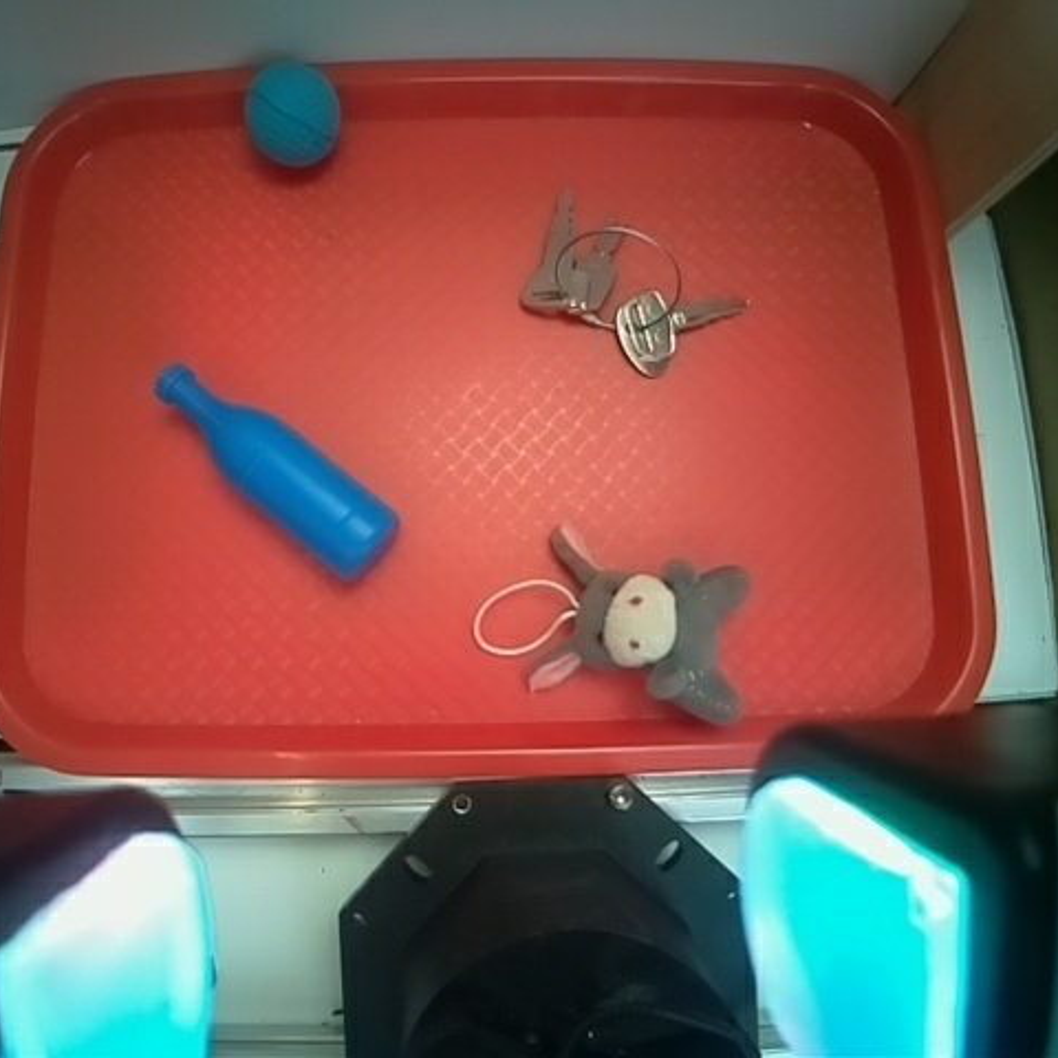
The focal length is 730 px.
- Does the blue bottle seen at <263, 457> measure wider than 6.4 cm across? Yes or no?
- No.
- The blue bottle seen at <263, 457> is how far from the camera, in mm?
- It's 265 mm away.
